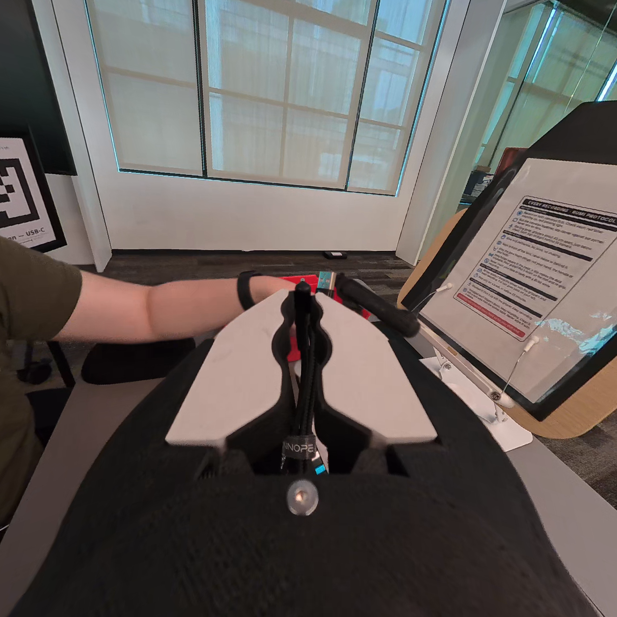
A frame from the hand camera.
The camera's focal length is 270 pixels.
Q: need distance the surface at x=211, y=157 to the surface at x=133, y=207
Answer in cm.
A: 86.1
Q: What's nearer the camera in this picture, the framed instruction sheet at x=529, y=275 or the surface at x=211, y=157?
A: framed instruction sheet at x=529, y=275
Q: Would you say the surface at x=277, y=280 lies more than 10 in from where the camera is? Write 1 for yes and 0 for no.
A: 1
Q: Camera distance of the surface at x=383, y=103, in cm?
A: 285.2
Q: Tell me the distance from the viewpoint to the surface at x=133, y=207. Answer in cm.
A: 248.7
